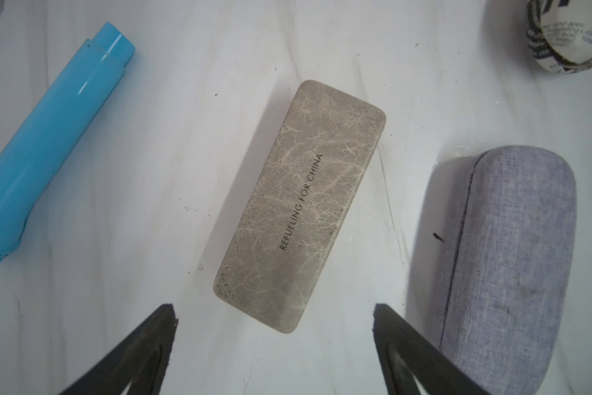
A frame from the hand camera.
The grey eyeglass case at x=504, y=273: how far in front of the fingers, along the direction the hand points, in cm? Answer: about 3.8 centimetres
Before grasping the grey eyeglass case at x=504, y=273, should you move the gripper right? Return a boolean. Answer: true
